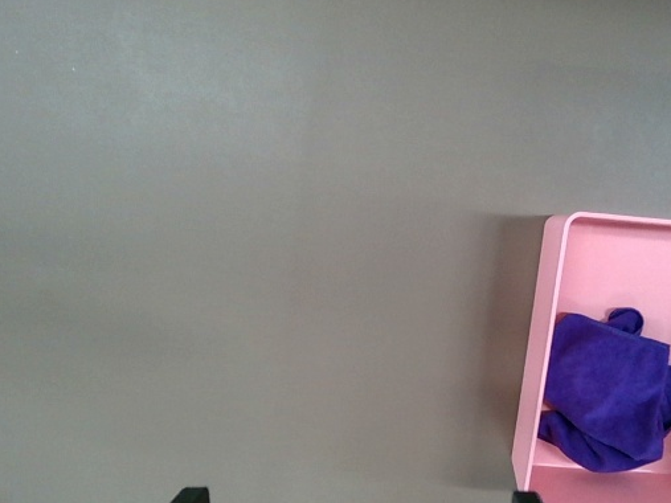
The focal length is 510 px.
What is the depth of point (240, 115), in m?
0.527
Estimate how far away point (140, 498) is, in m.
0.646
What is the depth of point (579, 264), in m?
0.568
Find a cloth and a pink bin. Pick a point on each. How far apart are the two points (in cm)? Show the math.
Cloth: at (609, 392), depth ≈ 58.0 cm
Pink bin: at (537, 367), depth ≈ 53.3 cm
Offset in the image plane ≈ 10.0 cm
Depth offset = 58.0 - 53.3 = 4.7 cm
Distance = sqrt(offset in the image plane^2 + depth offset^2) = sqrt(10.0^2 + 4.7^2) = 11.0 cm
